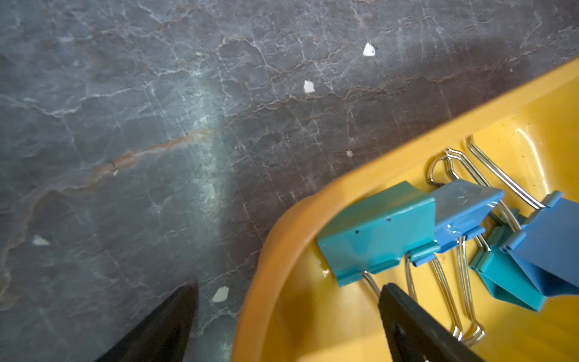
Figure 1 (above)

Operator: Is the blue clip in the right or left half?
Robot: Right
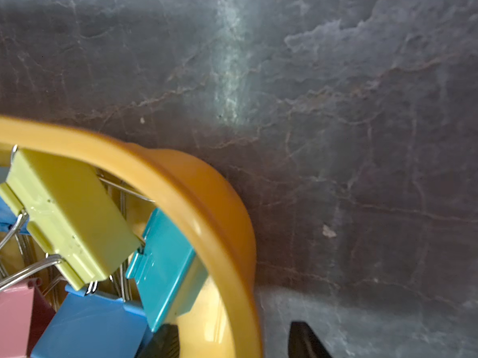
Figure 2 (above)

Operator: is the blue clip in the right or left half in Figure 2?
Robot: Left
